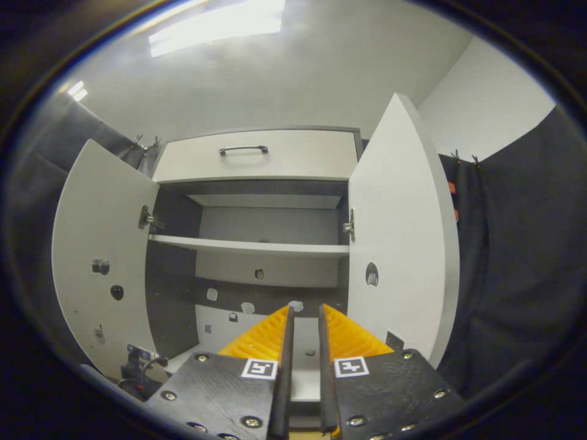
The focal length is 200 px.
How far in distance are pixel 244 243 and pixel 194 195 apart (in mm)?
300

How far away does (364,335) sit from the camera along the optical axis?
90mm

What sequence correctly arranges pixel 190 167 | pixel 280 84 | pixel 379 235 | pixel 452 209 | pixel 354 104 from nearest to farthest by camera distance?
1. pixel 452 209
2. pixel 379 235
3. pixel 190 167
4. pixel 280 84
5. pixel 354 104

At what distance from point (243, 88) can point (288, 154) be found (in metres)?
1.51

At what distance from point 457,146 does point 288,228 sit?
133.6cm

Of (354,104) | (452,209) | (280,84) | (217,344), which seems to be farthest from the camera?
(354,104)

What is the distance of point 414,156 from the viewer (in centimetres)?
13.2

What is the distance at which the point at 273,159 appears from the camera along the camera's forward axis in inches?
15.78

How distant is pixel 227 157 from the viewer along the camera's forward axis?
1.351 ft

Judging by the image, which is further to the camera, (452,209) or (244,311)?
(244,311)

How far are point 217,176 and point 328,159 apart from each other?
0.24 m

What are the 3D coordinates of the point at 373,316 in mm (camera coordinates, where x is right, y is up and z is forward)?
(93, -128, 192)

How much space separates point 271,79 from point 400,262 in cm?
177.4

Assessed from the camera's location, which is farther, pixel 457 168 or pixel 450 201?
pixel 457 168

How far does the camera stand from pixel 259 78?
3.986 ft

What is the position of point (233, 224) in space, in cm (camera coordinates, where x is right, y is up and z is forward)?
(-20.8, -1.7, 65.8)

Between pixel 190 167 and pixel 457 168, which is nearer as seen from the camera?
pixel 190 167

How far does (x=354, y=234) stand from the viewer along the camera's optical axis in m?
0.32

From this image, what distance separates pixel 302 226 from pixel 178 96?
5.884ft

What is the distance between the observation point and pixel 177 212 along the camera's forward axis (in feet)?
1.69

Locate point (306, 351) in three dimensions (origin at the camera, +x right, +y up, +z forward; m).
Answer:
(0.034, -0.489, 0.514)

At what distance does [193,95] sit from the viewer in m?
1.26

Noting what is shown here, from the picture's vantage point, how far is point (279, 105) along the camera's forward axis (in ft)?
5.13
